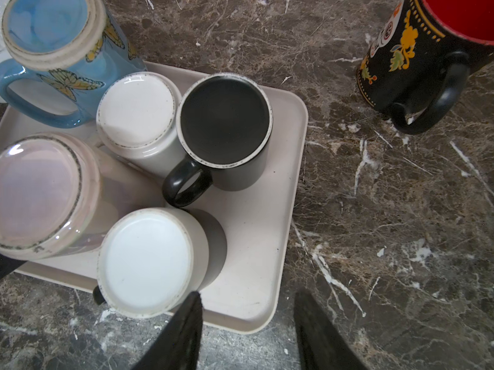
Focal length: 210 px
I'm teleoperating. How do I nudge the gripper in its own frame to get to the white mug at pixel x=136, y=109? In the end effector's own frame, reaching the white mug at pixel x=136, y=109 takes a move of 9.9 cm to the left, 5.9 cm up and 13.5 cm forward.
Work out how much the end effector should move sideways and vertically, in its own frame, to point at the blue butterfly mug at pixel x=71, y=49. Move 13.7 cm to the left and 10.3 cm up.
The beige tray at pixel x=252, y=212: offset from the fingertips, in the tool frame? The hand-frame displacement from the fingertips to the beige tray at pixel x=252, y=212 is 0.7 cm to the right, 5.3 cm down and 14.5 cm forward.
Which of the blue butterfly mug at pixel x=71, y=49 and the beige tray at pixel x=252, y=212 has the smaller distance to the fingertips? It's the beige tray that's closer.
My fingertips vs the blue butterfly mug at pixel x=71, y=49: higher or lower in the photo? In the photo, the fingertips appear lower than the blue butterfly mug at pixel x=71, y=49.
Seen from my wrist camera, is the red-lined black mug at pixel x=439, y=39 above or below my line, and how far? Approximately 11.1 cm up.
